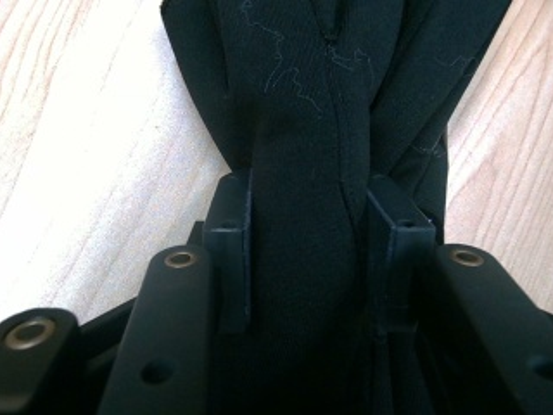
> Tell me the distance from the camera to the surface at 192,31. Give it in millimetres. Tell me briefly.
About 101mm.
> Tell me the distance from the camera to the surface at 254,18. Give it in millimetres. Tell me briefly.
About 89mm.
> Tell me the distance from the camera to the surface at 405,156. Give it in millimetres. Tell me briefly.
About 108mm.
> Tell me the distance from the camera to the surface at 438,296. Give it in millimetres. Tell me briefly.
About 69mm.
> Tell me the distance from the camera to the surface at 543,300. Give it in millimetres. Tell me briefly.
About 119mm.
> Tell me the distance from the camera to the surface at 128,286. Give it in millimetres. Tell me briefly.
About 107mm.
> How far away does the surface at 52,90 sit from the point where this was shot? Give it in millimetres. Tell me briefly.
It's 115mm away.
